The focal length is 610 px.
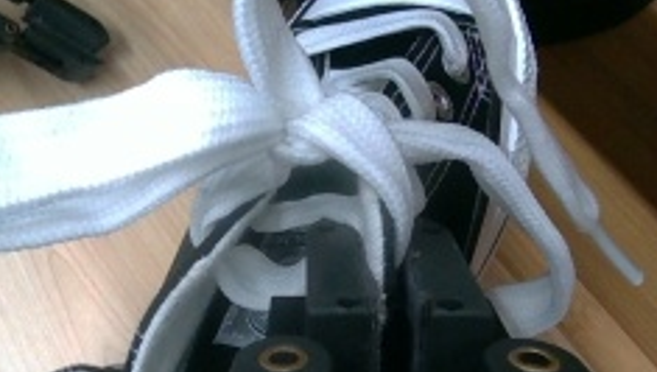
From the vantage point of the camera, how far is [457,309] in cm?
8.0

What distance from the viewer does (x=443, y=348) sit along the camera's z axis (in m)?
0.077

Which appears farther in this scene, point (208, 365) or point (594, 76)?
point (594, 76)

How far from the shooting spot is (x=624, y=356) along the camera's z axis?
274mm

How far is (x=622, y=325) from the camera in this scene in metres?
0.284

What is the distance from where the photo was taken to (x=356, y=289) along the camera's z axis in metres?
0.084

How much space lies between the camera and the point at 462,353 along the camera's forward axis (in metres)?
0.077

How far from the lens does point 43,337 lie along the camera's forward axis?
0.924 feet

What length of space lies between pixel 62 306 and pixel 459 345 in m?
0.260

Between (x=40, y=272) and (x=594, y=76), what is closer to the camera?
(x=40, y=272)

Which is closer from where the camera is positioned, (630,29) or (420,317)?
(420,317)

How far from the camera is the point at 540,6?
0.332m

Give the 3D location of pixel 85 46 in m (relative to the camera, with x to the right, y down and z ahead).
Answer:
(-0.126, -0.072, 0.317)

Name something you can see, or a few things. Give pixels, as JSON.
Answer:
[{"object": "sneaker", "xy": [471, 82]}]

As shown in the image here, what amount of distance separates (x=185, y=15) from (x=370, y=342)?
1.070ft

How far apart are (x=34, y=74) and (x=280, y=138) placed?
29.9 cm

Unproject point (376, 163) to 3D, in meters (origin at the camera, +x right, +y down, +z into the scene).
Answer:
(0.007, -0.003, 0.098)

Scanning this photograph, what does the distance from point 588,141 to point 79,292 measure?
273 mm
